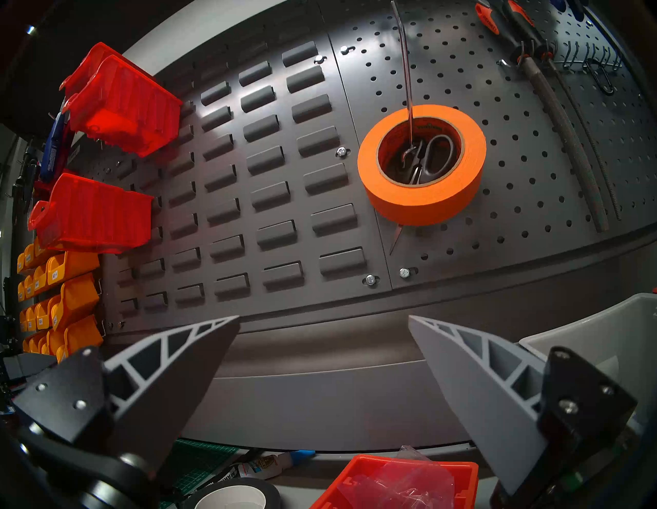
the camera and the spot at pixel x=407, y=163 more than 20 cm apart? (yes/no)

yes

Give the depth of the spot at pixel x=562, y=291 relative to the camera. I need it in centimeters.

around 22 cm

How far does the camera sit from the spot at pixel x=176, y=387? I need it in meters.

around 0.07 m

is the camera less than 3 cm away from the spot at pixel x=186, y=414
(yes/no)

no

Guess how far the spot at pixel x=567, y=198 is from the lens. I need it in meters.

around 0.21 m

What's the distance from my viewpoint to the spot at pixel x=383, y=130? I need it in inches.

around 9 in

